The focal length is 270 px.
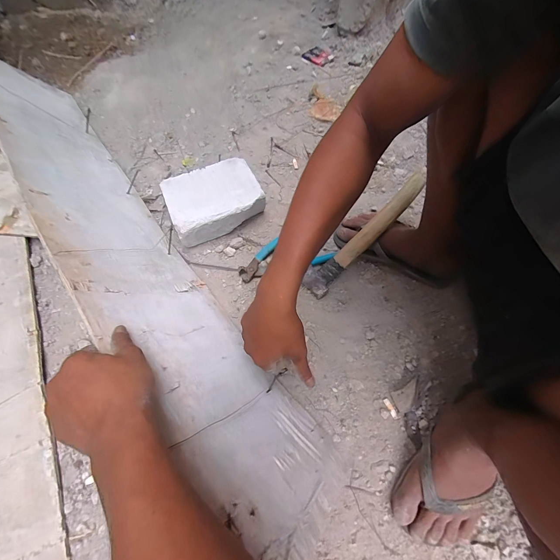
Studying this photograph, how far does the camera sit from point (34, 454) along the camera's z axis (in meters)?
0.413

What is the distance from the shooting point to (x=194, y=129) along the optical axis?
2.534ft

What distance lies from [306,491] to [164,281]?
14.33 inches

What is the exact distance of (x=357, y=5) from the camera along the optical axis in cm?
90.4

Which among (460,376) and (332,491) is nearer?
(332,491)

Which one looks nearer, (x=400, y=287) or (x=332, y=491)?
(x=332, y=491)

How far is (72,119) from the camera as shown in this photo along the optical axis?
700 mm

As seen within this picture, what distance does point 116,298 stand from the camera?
36.2cm

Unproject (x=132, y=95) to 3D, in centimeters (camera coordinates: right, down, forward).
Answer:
(-46.0, -57.4, 82.5)

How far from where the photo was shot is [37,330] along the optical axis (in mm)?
500

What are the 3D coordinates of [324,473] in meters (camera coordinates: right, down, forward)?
(0.057, 0.247, 0.348)

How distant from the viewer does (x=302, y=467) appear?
0.335 meters

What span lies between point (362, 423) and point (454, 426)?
5.07 inches

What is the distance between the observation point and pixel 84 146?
649 millimetres

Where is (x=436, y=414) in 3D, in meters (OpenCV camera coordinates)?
(0.254, 0.218, 0.443)

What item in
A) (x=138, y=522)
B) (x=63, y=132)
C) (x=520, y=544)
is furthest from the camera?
(x=63, y=132)

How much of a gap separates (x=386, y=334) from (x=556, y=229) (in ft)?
1.185

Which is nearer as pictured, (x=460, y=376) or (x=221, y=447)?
(x=221, y=447)

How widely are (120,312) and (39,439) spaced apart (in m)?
0.279

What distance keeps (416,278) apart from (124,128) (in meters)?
0.887

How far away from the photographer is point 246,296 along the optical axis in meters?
0.544

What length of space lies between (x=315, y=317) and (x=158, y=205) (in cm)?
45.8

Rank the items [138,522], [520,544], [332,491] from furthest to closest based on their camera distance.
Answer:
1. [520,544]
2. [332,491]
3. [138,522]
